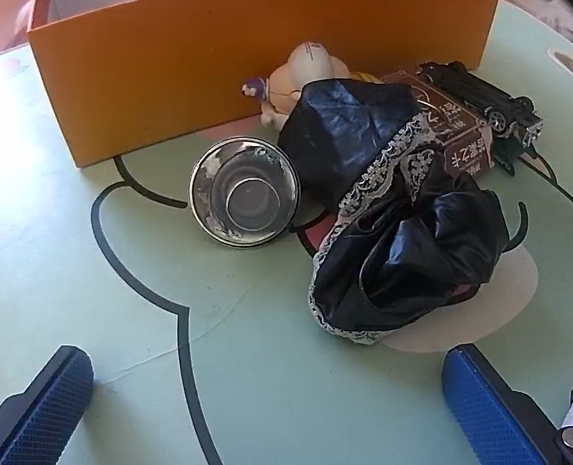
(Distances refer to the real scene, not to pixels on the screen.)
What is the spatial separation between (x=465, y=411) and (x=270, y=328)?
0.200 feet

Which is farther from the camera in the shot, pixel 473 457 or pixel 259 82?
pixel 259 82

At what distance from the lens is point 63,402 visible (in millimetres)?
85

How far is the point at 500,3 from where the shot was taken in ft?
1.10

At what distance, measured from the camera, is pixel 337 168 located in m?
0.12

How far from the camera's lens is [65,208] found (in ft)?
0.49

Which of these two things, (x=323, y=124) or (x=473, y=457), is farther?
(x=323, y=124)

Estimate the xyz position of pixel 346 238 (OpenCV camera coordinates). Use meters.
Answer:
(0.016, 0.002, 0.113)

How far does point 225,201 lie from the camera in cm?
13.4

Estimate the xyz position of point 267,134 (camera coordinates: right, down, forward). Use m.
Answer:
(-0.008, -0.043, 0.177)

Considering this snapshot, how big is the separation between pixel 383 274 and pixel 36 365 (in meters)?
0.11

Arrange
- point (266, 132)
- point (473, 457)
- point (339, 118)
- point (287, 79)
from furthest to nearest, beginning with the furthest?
1. point (266, 132)
2. point (287, 79)
3. point (339, 118)
4. point (473, 457)

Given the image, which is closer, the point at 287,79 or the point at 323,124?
the point at 323,124

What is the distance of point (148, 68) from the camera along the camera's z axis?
5.72 inches

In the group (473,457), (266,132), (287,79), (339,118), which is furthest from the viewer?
(266,132)

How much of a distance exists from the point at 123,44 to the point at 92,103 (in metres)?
0.03

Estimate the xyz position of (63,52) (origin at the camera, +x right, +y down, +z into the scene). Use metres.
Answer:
(-0.080, -0.065, 0.125)

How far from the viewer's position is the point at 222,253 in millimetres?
138

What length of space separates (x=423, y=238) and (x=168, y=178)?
10.2cm

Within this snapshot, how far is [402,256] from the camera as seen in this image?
4.11 inches

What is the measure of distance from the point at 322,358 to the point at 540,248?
99mm

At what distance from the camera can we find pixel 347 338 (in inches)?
4.67

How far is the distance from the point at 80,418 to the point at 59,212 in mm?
86
